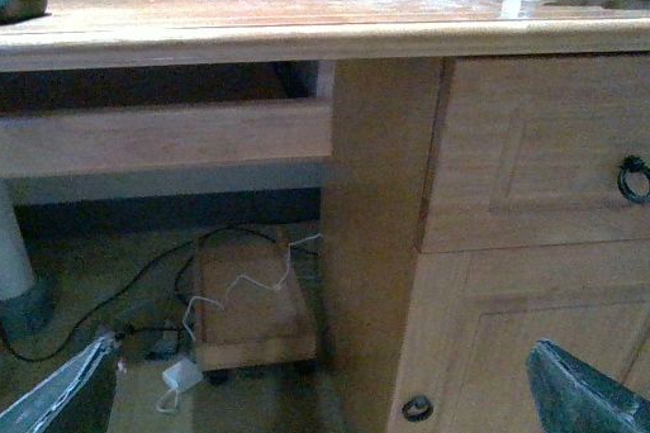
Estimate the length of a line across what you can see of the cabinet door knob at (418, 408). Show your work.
True size ≈ 4.1 cm
Endpoints: (407, 420), (428, 399)
Size in the image = √((428 - 407)² + (420 - 399)²) = 30 px
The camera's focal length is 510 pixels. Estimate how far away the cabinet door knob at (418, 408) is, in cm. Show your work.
Depth = focal length × true size / size in the image = 510 × 4.1 / 30 = 69.7 cm
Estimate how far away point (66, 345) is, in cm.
115.1
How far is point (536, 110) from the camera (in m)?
0.44
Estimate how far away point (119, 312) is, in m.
1.25
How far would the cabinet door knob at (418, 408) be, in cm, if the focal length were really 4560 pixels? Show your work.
Depth = focal length × true size / size in the image = 4560 × 4.1 / 30 = 623.2 cm
